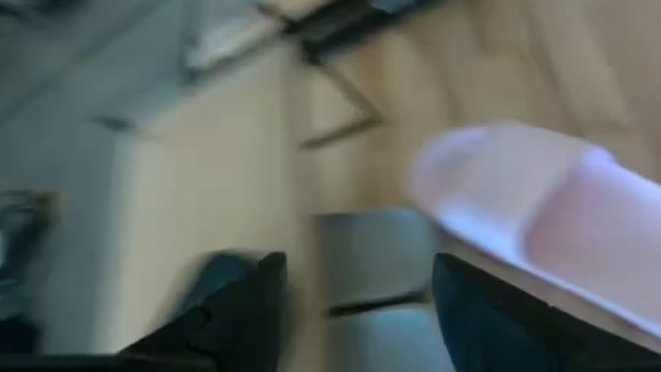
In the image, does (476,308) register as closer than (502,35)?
Yes

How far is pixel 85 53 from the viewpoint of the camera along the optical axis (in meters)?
3.262

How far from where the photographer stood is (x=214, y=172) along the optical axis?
31.0cm

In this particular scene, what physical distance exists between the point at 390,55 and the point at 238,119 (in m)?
0.218

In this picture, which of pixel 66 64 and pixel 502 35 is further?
pixel 66 64

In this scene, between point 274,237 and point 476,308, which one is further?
point 274,237

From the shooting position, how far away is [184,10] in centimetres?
265.3

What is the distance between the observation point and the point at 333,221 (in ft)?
1.286

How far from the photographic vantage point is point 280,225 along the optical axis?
0.256 m

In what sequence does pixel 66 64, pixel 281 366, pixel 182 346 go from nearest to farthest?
pixel 182 346 < pixel 281 366 < pixel 66 64

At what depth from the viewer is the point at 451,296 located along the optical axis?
0.093 meters

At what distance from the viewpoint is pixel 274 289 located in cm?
8.7

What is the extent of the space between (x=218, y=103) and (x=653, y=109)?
32.7 cm

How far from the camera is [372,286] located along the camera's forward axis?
1.127ft

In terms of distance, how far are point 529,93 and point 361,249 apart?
7.76 inches

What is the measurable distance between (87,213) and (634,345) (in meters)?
2.820

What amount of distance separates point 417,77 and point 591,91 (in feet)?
0.514

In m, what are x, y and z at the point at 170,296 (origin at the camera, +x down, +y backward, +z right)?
(0.078, -0.288, -0.113)

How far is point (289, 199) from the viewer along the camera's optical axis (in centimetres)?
26.0

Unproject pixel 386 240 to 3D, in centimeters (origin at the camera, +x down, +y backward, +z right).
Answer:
(4.6, -35.2, 4.7)

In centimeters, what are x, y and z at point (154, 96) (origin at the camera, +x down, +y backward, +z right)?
(-53.2, -247.2, -105.3)

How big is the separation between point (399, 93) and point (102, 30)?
3589 mm

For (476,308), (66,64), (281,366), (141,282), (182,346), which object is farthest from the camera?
(66,64)
